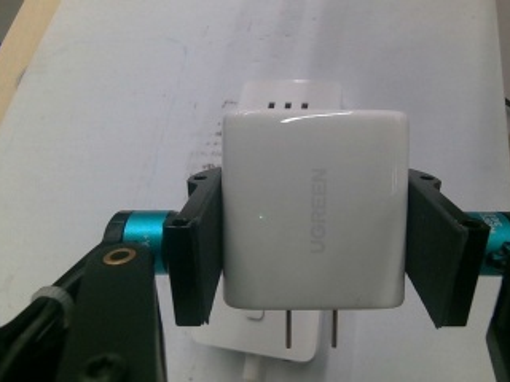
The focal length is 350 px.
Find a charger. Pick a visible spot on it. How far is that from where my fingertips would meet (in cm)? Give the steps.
Where the fingertips would meet: pixel (308, 214), depth ≈ 11.4 cm
Charger: pixel (314, 159), depth ≈ 9.0 cm
Forward = object depth − fingertip depth = 9.0 − 11.4 = -2.4 cm
Right of the fingertips ≈ 0.0 cm
Down from the fingertips ≈ -1.6 cm
Straight-line distance = √(forward² + right² + down²) = √((-2.4)² + 0.0² + (-1.6)²) = 2.9 cm
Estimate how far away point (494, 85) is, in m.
0.300
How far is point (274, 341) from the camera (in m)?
0.220
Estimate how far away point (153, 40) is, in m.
0.394
